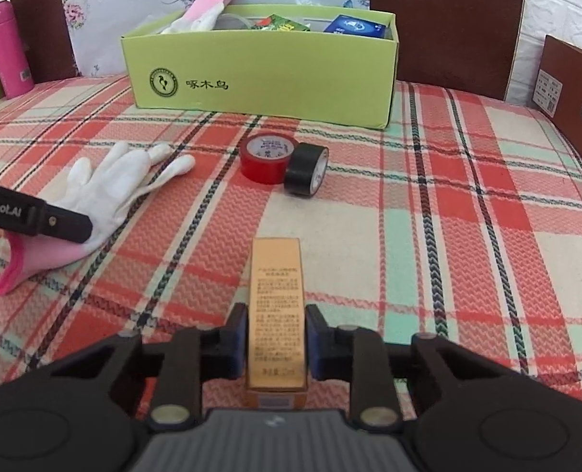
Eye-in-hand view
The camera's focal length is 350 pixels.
which is nearer, the point at [267, 289] or the point at [102, 287]
Return JSON.
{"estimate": "point at [267, 289]"}
what depth is the point at [119, 11] at
I need it in centimeters. Return JSON.
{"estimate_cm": 42.1}
Tell me how far it is between the point at [434, 258] and the point at [119, 11]. I need it in centimeters. Return JSON.
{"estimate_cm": 54.4}
Now determine: the point at [434, 258] or the point at [397, 13], which is farther from the camera? Return JSON.
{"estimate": "point at [397, 13]"}
What's the depth to the point at [538, 13], in centimeters? Return JSON.
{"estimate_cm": 33.6}
Using depth, how far is the point at [267, 289] from the point at [43, 134], in centimeters? Return JSON.
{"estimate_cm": 37.7}
